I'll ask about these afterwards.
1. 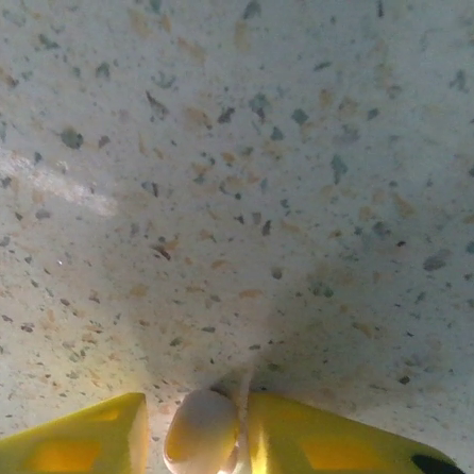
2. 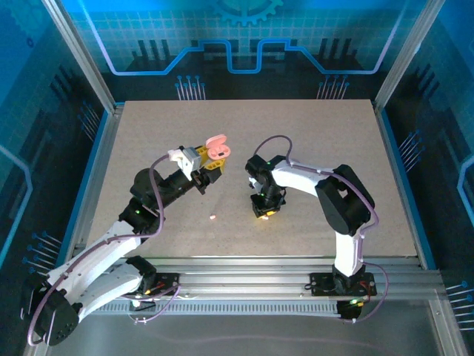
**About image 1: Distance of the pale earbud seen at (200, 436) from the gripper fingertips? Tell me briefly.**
That's about 0.3 in.

